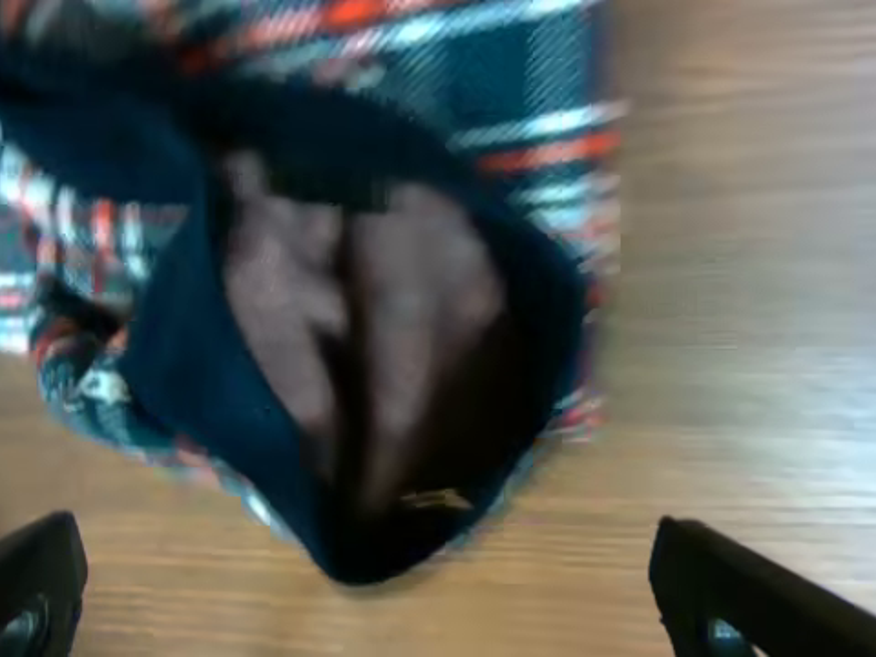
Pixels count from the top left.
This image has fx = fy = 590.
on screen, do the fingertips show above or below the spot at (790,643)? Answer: Above
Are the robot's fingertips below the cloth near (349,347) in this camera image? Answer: Yes
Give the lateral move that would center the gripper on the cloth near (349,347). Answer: Left by 10 mm
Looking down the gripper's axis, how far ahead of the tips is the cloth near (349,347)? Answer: 84 mm
